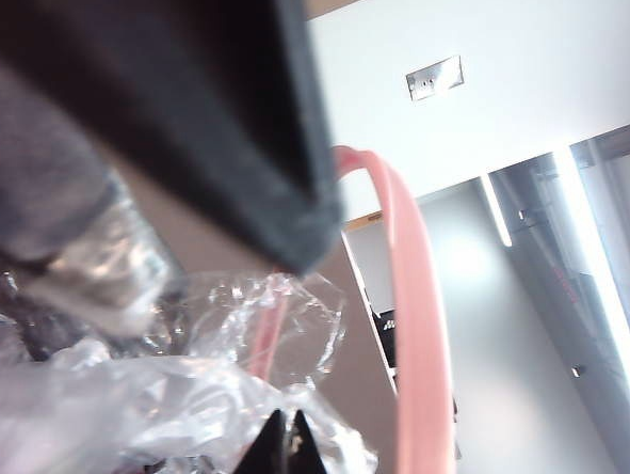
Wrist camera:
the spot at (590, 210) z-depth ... 4.0 m.
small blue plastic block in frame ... NO.
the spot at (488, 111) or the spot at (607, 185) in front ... The spot at (488, 111).
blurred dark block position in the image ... (197, 85)
